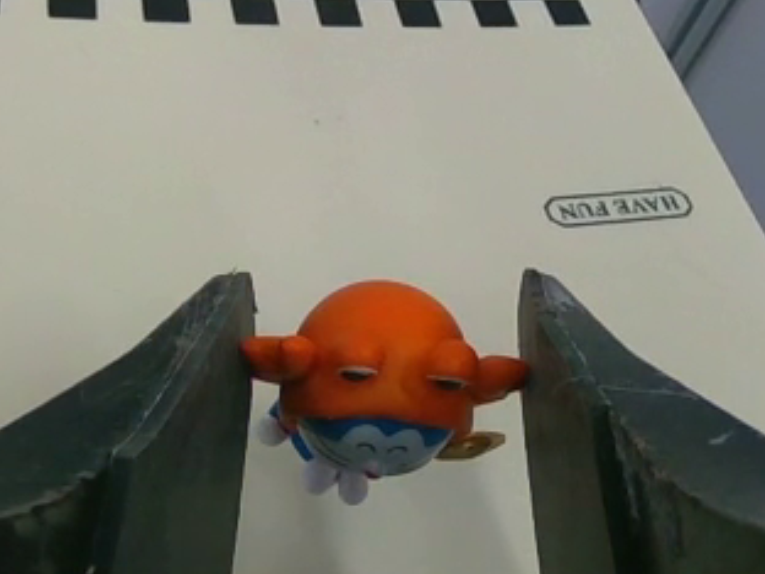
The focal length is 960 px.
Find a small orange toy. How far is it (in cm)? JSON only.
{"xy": [381, 376], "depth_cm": 13.1}
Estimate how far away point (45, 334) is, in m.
0.19
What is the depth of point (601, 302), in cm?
23.0
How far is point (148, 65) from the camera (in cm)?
24.7
